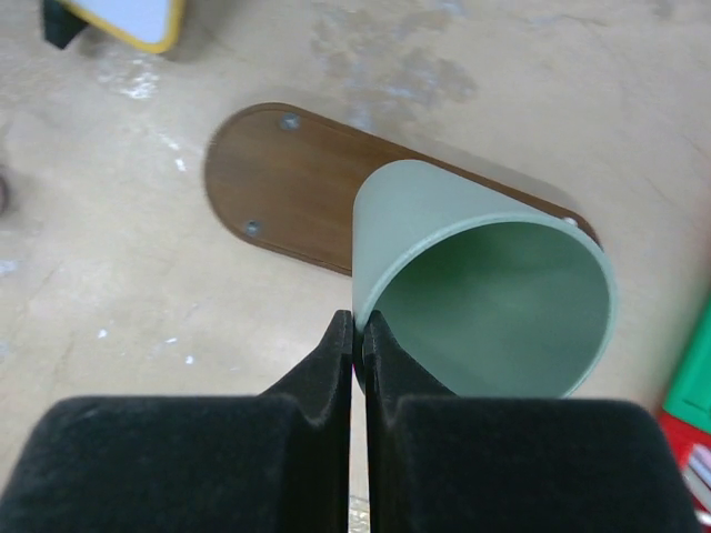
- quick q: the spot at pixel [174, 284] under 14 centimeters from the cam? Answer yes or no.
- no
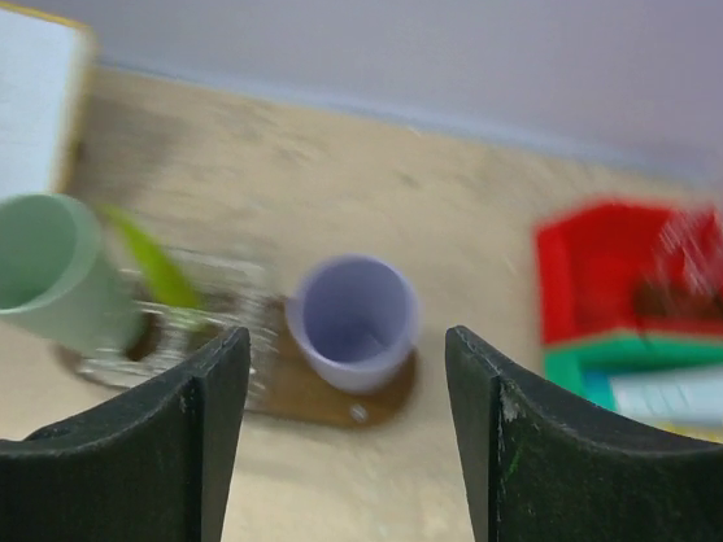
- quick q: the spot at pixel [281, 77] under 100 centimeters from the cam? Answer yes or no.
- yes
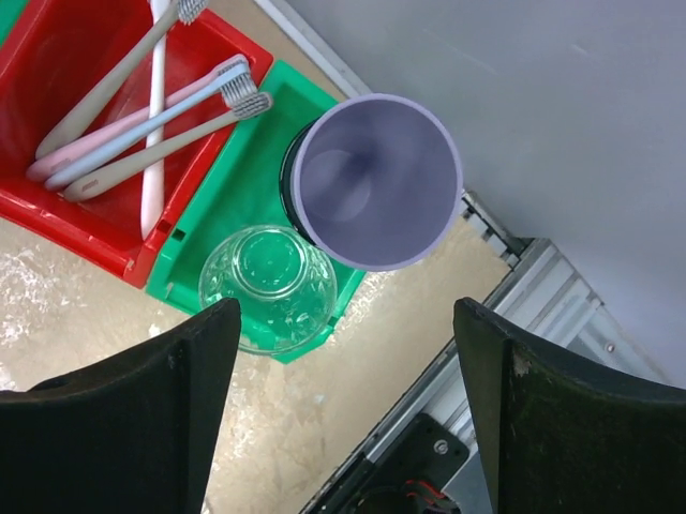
- quick q: the spot at pixel [331, 150] under 13 centimeters from the cam? Answer yes or no.
- no
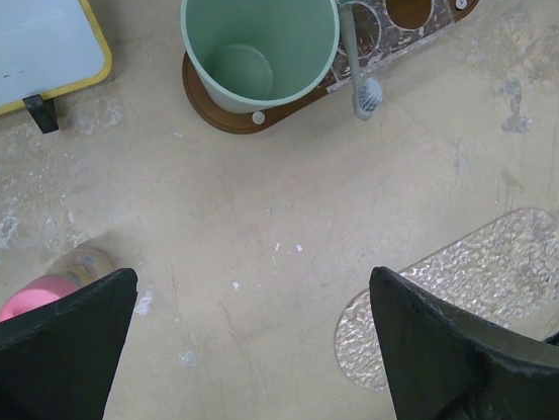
- quick q: the spot at pixel [374, 2] under 70 centimeters from the cam? Answer yes or no.
- yes
